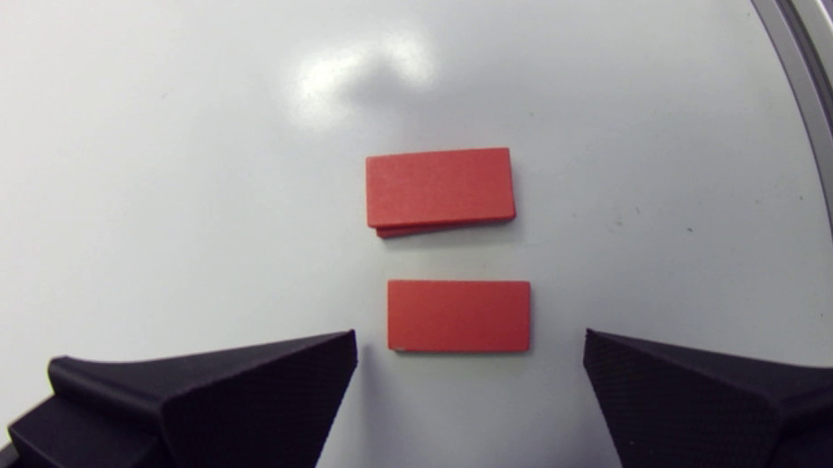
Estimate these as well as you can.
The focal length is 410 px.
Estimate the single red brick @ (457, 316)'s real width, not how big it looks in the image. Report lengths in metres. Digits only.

0.021

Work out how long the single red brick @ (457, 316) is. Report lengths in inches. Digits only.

1.6

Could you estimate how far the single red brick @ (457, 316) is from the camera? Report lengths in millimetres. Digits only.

117

